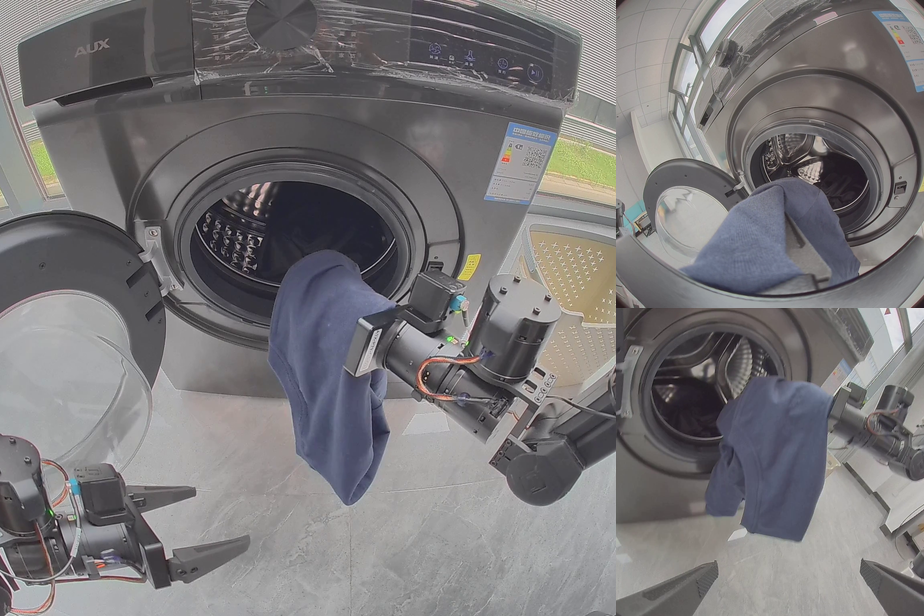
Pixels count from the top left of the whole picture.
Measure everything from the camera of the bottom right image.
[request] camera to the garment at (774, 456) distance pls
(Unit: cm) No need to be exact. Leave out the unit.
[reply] 22
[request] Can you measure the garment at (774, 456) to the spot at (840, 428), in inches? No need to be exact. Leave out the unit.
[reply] 4
